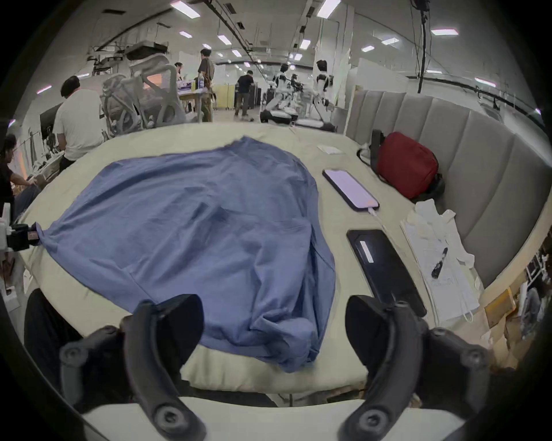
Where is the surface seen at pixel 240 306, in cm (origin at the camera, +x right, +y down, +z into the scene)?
(-3.3, 8.0, 13.8)

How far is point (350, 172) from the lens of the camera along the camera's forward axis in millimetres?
429

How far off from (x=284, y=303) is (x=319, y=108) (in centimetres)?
310.8

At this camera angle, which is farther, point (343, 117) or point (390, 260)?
point (343, 117)

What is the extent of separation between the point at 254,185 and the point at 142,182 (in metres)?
0.256

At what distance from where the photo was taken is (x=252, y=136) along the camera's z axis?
0.612 metres

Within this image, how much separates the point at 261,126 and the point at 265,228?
2.651ft

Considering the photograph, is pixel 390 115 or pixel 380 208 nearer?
pixel 380 208

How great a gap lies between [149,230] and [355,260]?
29.8 centimetres

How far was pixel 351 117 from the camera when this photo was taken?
822 mm

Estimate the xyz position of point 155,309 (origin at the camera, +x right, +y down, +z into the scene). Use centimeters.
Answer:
(-5.7, 4.2, 5.6)

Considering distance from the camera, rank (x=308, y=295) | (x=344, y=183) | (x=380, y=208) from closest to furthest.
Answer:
(x=308, y=295) → (x=380, y=208) → (x=344, y=183)

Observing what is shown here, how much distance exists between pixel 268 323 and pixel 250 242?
4.04 inches

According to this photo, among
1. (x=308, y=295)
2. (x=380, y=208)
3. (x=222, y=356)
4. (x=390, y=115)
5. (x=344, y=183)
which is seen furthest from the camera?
(x=390, y=115)

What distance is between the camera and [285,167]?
36.7 centimetres

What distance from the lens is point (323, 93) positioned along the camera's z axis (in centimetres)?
214.9

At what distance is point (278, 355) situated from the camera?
0.353 feet

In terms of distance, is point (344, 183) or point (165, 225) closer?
point (165, 225)

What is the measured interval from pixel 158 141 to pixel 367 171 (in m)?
0.843

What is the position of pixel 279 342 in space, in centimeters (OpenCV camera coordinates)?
(0.3, 10.0, 11.1)

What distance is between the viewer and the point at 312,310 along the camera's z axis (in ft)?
0.466

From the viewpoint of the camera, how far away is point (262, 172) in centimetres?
35.0

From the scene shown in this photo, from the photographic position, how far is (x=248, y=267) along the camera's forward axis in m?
0.173
